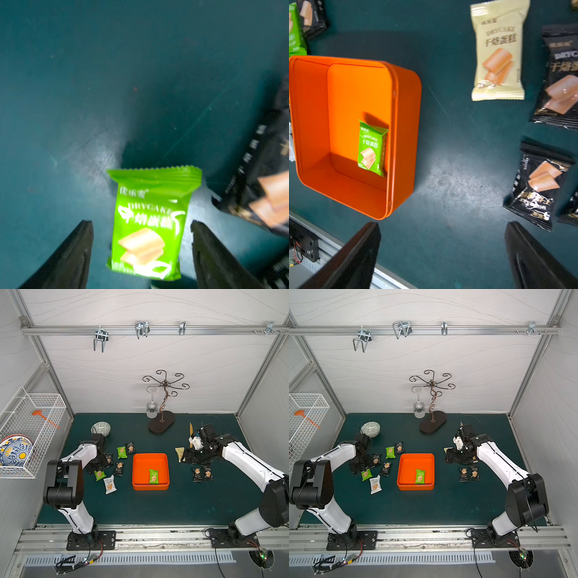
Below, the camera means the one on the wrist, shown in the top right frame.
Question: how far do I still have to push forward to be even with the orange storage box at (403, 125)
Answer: Approx. 124 millimeters.

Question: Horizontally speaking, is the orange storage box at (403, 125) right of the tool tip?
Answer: no

